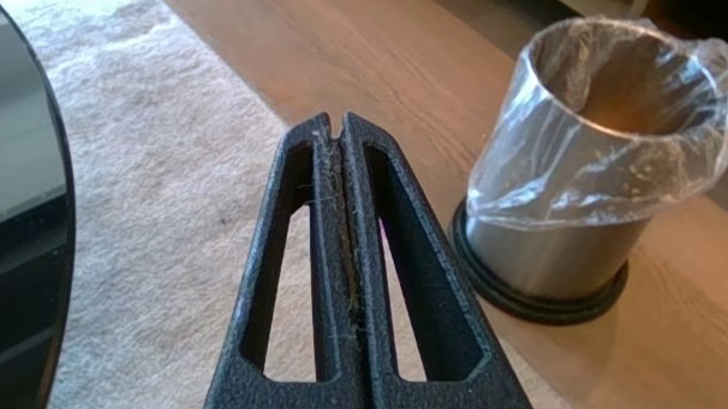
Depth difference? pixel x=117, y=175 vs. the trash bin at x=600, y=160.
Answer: about 26.4 centimeters
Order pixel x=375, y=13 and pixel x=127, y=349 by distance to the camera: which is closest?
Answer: pixel x=127, y=349
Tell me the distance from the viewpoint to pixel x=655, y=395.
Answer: about 96.0 centimeters
